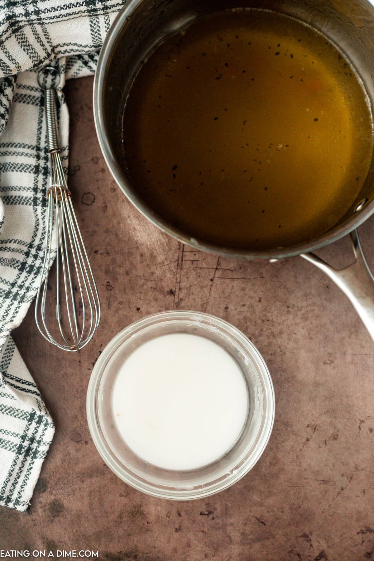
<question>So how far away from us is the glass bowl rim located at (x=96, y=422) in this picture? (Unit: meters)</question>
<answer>About 0.346 m.</answer>
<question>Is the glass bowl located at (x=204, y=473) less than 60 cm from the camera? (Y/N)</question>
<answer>Y.</answer>
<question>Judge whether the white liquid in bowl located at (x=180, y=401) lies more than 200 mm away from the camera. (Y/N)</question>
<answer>Y.</answer>
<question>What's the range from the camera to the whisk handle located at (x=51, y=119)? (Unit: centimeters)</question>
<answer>About 33.8 cm.</answer>
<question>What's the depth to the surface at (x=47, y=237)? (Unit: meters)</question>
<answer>About 0.341 m.</answer>
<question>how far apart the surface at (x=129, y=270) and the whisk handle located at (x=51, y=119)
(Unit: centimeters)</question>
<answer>About 10.4 cm.</answer>
